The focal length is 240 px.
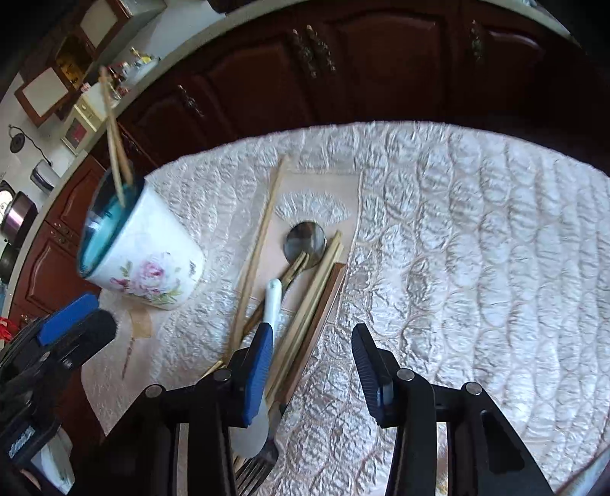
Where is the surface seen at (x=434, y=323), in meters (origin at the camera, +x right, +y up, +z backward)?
(0.090, -0.037, -0.145)

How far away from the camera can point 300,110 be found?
57.9cm

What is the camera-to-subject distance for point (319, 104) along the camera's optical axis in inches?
21.64

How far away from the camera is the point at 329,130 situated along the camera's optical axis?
20.4 cm

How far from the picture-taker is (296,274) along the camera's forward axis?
20.1cm

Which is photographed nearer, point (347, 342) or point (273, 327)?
point (347, 342)

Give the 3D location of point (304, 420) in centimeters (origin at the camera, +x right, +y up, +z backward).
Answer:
(-0.2, -10.6, -14.4)

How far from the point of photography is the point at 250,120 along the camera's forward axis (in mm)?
626

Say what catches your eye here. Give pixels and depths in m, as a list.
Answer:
- white quilted cloth [477,247]: 0.150 m
- steel fork [254,469]: 0.131 m

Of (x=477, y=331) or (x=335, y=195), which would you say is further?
(x=335, y=195)

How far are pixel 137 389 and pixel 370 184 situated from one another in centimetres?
33.7

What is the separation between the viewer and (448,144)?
154 mm

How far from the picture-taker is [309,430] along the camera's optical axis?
0.455 ft

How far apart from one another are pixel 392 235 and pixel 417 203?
0.119 feet

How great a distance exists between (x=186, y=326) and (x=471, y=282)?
26.4 cm

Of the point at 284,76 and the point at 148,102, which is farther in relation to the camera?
the point at 148,102

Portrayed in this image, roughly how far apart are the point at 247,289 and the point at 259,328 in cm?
9.9

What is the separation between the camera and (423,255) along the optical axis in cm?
16.8
